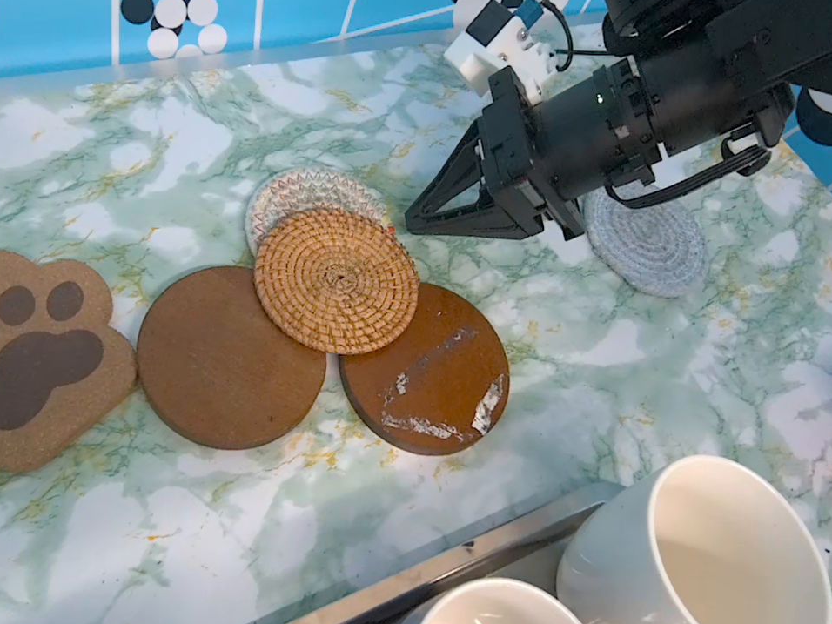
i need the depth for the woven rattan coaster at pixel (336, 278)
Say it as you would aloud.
Thirty-eight centimetres.
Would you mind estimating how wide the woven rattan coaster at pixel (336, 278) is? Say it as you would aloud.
Eleven centimetres.
